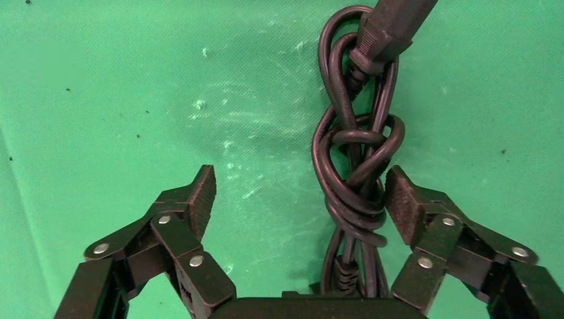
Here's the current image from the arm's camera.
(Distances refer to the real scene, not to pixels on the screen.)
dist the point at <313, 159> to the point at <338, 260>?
0.072 m.

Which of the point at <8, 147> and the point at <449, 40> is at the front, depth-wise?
The point at <449, 40>.

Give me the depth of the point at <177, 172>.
0.195 m.

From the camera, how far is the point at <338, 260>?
0.188 m.

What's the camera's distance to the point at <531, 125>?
0.169 m.

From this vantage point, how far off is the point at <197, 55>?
0.168 m.

